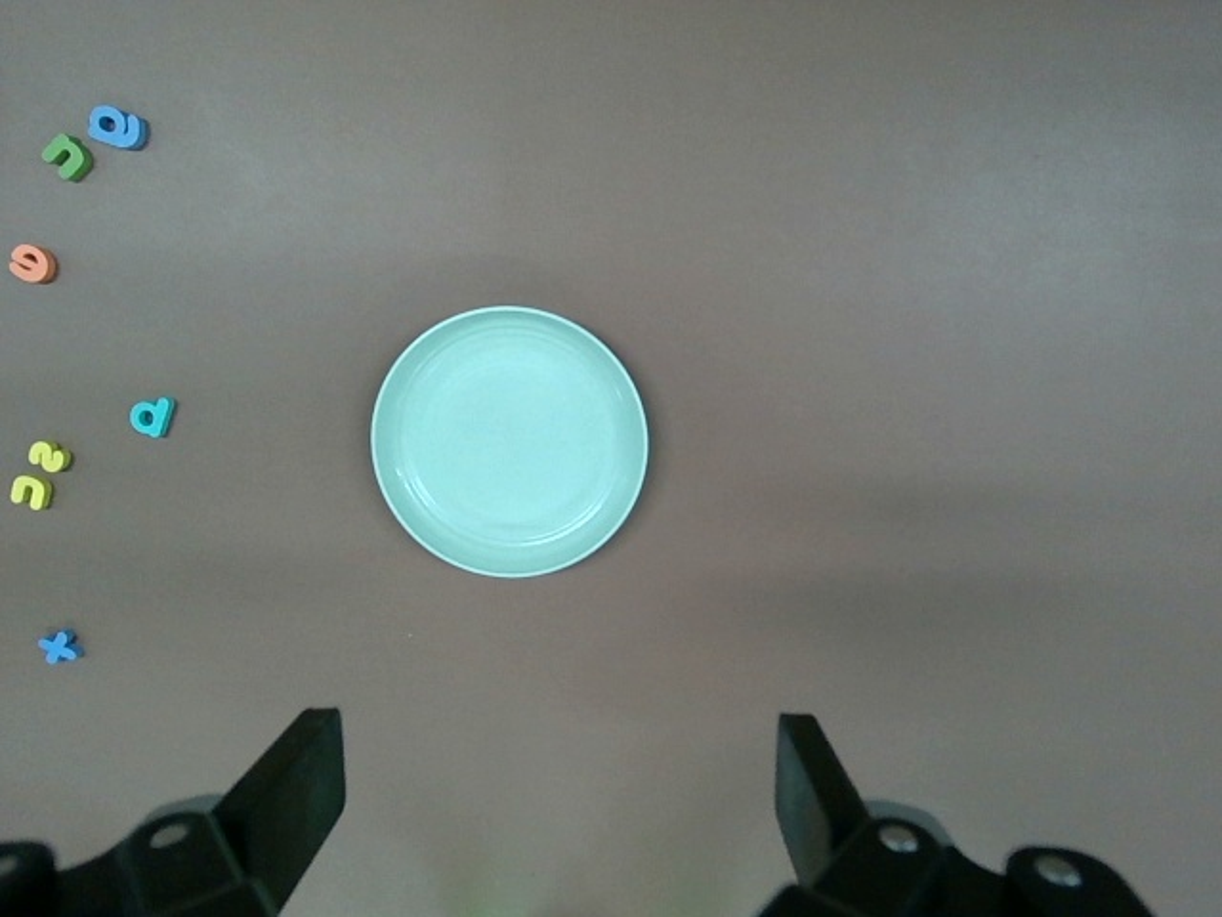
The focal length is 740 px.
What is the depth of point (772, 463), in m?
0.563
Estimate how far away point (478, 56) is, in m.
0.504
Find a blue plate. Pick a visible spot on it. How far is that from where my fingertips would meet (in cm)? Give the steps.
Where the fingertips would meet: at (567, 730), depth ≈ 16.4 cm
Blue plate: at (510, 434), depth ≈ 55.2 cm
Ahead = object depth - fingertip depth = 55.2 - 16.4 = 38.8 cm
Right of the fingertips ≈ -6.8 cm
Down from the fingertips ≈ -8.0 cm
Distance = √(ahead² + right² + down²) = √(38.8² + (-6.8)² + (-8.0)²) = 40.2 cm
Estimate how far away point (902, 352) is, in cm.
54.7
